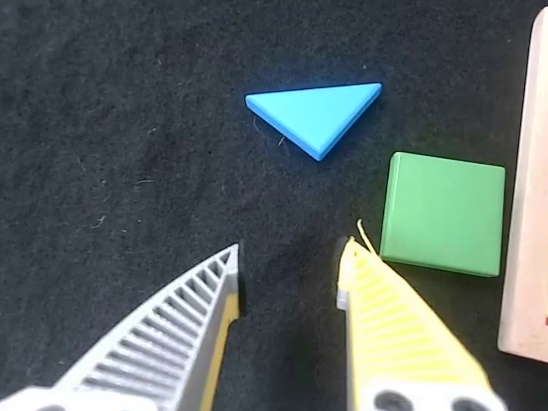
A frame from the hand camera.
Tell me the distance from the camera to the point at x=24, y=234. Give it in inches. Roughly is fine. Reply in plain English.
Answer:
Looking through the camera, the point at x=24, y=234 is about 6 in away.
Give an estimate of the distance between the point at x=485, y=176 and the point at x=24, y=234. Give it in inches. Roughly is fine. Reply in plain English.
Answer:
Measured point to point, the point at x=485, y=176 and the point at x=24, y=234 are 6 in apart.
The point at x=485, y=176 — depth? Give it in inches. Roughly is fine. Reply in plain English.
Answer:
The image puts the point at x=485, y=176 at a depth of 6 in.
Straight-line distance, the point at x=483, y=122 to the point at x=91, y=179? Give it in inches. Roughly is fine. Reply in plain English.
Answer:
The segment joining the point at x=483, y=122 and the point at x=91, y=179 has a length of 6 in.
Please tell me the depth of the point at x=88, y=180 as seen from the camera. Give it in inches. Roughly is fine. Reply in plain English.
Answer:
The estimated depth of the point at x=88, y=180 from the camera is 6 in.
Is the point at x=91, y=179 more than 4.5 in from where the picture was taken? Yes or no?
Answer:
yes
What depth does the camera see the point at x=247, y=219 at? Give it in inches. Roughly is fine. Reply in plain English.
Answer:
The point at x=247, y=219 lies at roughly 6 in from the camera.
